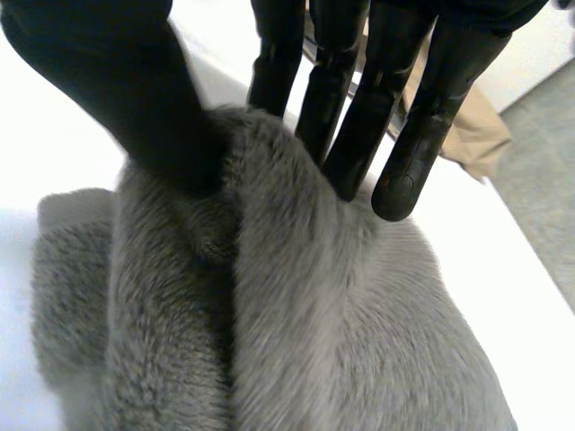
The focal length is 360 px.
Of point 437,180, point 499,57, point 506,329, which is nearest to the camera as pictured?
point 506,329

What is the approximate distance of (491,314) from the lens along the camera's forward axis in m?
0.39

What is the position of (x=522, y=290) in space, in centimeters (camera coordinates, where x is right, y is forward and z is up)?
(33.4, 49.1, -10.9)

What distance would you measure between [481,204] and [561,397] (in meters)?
0.32

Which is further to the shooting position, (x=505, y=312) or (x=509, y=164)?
(x=509, y=164)

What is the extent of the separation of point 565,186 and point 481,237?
27.7cm

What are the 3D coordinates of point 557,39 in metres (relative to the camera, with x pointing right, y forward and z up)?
(0.550, 0.706, 0.350)

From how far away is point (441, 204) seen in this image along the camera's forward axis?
19.44 inches

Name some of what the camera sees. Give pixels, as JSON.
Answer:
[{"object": "grey towel", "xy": [314, 340]}]

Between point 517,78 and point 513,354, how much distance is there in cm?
62.8

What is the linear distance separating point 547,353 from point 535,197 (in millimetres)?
366

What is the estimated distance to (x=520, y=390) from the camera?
33.3cm

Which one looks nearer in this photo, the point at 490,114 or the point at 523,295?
the point at 523,295

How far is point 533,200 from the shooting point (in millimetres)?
683

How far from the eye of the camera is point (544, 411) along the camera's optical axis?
33.4cm

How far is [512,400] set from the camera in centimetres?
31.6

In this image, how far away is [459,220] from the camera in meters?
0.50

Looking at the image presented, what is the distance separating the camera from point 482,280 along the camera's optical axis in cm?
43.2
